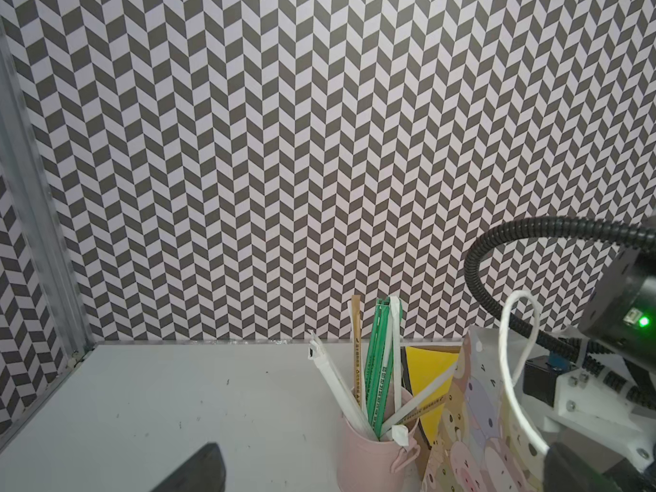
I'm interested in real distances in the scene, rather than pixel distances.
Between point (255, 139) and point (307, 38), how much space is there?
0.164 meters

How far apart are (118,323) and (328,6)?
63.7 centimetres

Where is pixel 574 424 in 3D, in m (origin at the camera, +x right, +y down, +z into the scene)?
(0.167, 0.113, 0.185)

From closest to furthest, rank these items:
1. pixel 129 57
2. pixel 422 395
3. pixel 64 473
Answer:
pixel 422 395, pixel 64 473, pixel 129 57

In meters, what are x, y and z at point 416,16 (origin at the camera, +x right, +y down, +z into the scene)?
(0.143, -0.330, 0.511)

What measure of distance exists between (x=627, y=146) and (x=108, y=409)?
102.8 cm

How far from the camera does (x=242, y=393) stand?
53.6cm

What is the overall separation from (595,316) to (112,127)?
652 millimetres

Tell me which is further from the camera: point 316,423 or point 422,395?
point 316,423

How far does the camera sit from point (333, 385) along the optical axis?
34.1cm

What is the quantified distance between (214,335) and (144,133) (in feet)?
1.176

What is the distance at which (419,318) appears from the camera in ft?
2.243

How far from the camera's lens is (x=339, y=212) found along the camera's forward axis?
23.99 inches

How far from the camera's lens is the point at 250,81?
0.543m

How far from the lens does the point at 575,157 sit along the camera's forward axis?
1.933ft

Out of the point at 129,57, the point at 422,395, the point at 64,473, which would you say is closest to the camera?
the point at 422,395

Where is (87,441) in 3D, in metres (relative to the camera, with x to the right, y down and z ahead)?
(-0.320, 0.249, 0.464)

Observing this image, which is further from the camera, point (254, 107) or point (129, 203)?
point (129, 203)

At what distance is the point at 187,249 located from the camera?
24.63 inches

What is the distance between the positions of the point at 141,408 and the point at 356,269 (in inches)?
16.15

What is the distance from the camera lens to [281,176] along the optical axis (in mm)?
589

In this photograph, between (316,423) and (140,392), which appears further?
(140,392)

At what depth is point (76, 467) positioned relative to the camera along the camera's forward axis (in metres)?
0.431
